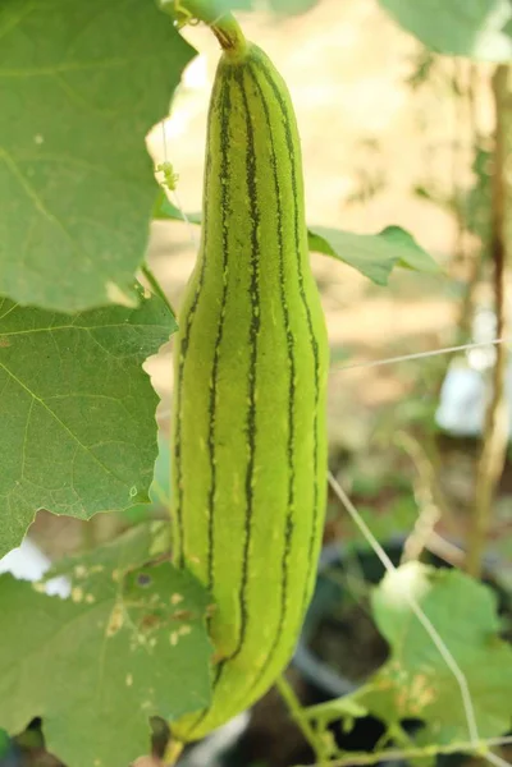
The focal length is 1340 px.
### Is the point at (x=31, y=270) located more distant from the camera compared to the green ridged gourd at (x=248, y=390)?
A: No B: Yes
A: No

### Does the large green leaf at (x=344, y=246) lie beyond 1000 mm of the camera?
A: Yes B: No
B: No

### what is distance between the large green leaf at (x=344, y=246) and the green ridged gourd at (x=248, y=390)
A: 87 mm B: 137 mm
A: 87 mm

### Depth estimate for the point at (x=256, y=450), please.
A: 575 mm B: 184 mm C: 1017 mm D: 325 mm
A: 575 mm

